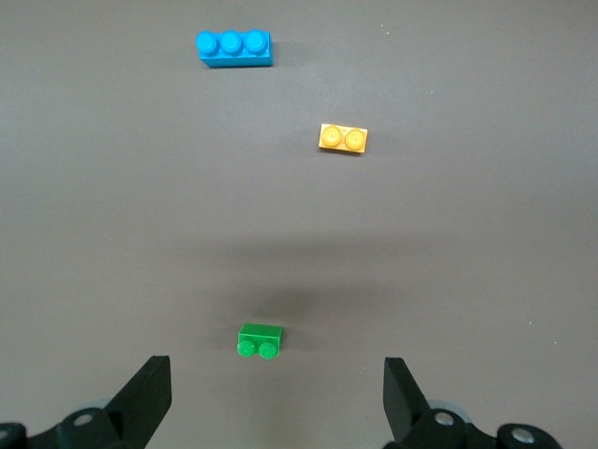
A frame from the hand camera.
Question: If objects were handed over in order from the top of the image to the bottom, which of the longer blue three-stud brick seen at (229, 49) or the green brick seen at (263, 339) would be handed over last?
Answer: the green brick

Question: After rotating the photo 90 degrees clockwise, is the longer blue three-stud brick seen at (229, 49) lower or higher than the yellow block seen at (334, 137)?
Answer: higher

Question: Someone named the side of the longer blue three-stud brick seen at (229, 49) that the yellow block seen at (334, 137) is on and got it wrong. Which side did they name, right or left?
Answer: left

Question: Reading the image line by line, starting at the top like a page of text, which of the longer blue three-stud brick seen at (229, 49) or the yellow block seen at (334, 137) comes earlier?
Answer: the longer blue three-stud brick

